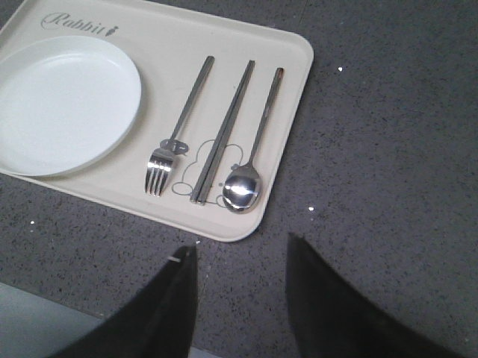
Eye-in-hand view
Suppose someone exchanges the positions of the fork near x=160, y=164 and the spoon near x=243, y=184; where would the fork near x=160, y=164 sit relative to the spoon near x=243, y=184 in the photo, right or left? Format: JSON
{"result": "right"}
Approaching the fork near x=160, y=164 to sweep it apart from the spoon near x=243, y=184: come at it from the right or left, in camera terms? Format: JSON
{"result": "right"}
